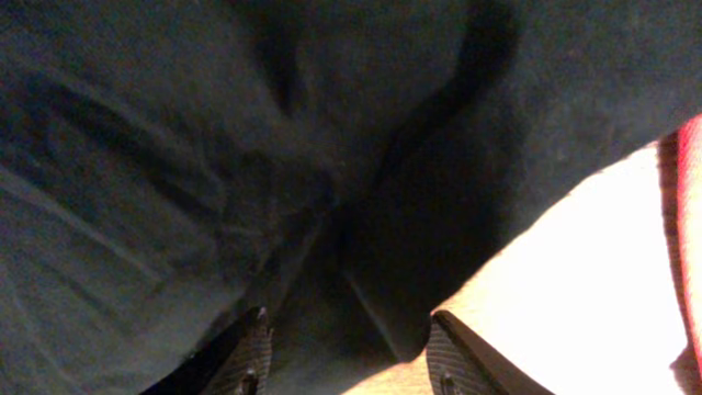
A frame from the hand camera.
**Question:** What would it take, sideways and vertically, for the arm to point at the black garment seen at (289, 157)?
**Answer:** Correction is 0.020 metres to the left and 0.032 metres up.

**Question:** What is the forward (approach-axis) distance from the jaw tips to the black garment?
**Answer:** The black garment: 0.046 metres.

